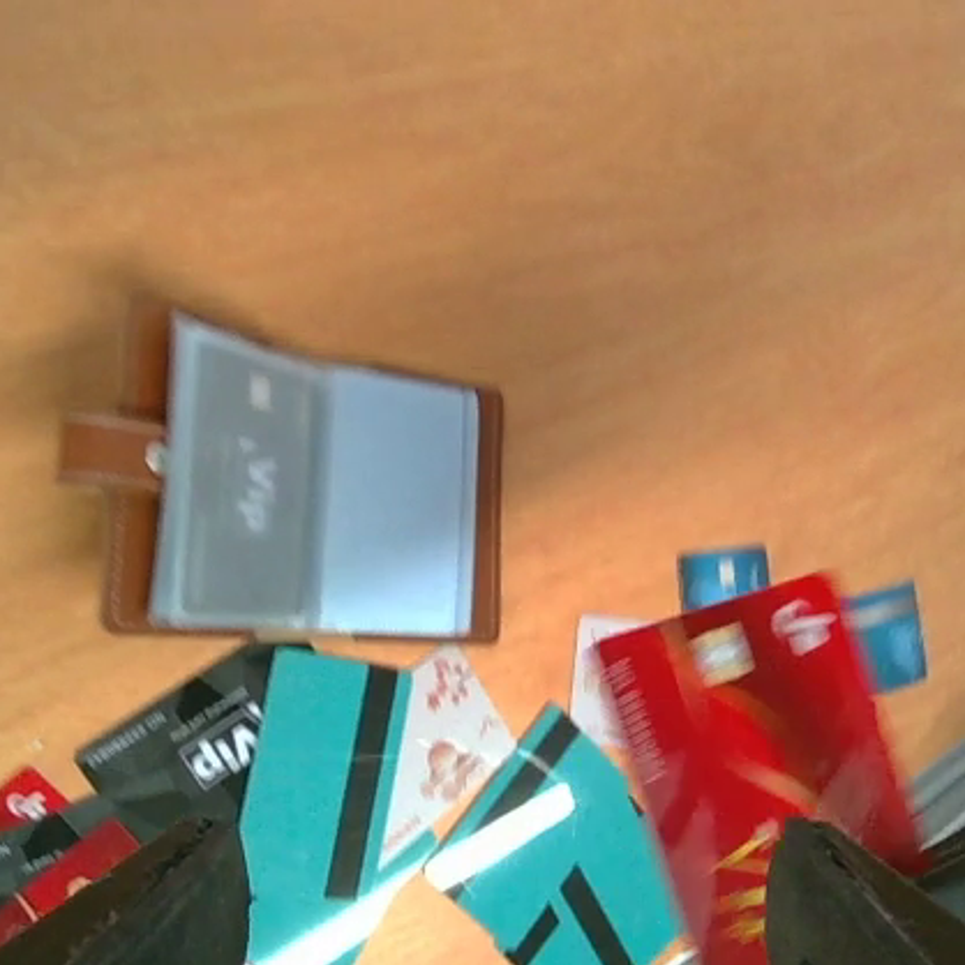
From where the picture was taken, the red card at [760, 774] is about 0.19 m away.
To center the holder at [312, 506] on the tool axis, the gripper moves 0.07 m left and 0.06 m down.
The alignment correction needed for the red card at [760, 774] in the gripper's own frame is 0.05 m right and 0.05 m down.
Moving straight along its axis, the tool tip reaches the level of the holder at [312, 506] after 0.22 m.
